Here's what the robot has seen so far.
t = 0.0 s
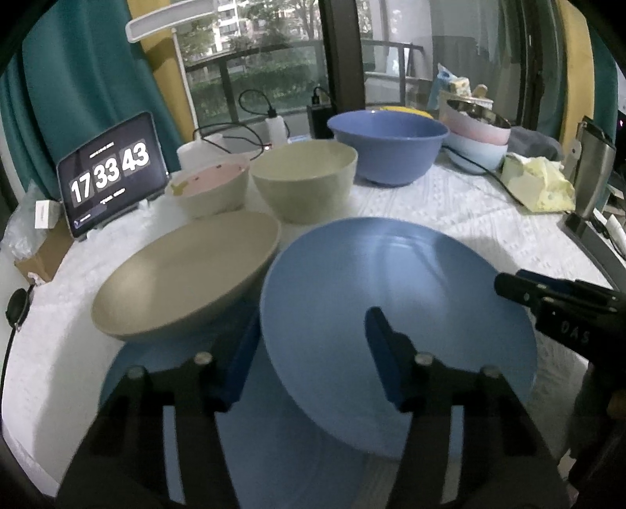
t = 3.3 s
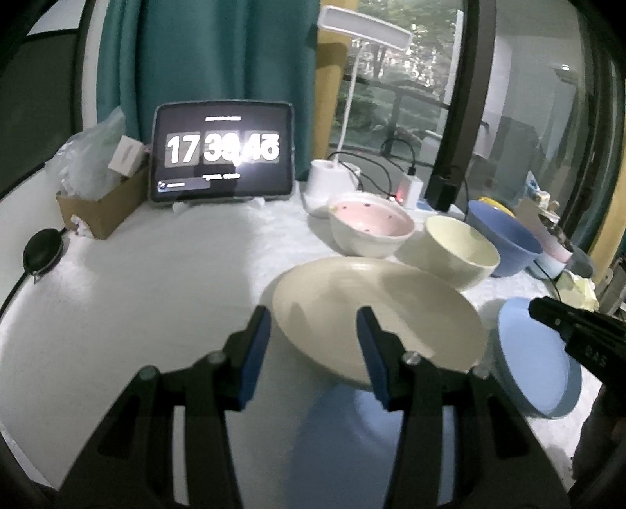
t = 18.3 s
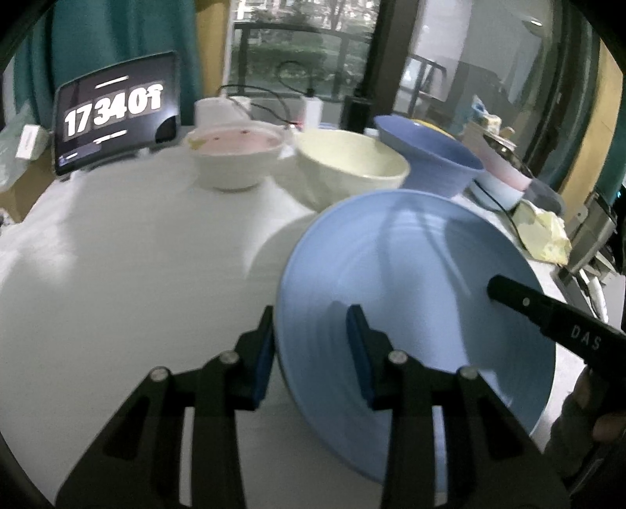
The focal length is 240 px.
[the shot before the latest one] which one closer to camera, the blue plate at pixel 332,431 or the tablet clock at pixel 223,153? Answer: the blue plate
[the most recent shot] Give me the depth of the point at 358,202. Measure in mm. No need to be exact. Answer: 159mm
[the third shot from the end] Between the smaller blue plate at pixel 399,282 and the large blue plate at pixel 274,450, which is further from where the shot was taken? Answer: the smaller blue plate
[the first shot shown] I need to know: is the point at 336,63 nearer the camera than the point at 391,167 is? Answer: no
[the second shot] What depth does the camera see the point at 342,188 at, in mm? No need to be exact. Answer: 406mm
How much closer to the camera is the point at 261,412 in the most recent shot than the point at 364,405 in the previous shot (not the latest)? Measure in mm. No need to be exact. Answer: 35mm
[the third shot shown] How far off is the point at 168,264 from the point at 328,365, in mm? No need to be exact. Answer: 151mm
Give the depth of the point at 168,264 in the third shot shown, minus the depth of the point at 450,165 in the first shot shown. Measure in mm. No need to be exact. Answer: -164mm
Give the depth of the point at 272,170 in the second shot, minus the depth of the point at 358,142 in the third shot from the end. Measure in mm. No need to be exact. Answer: 138mm
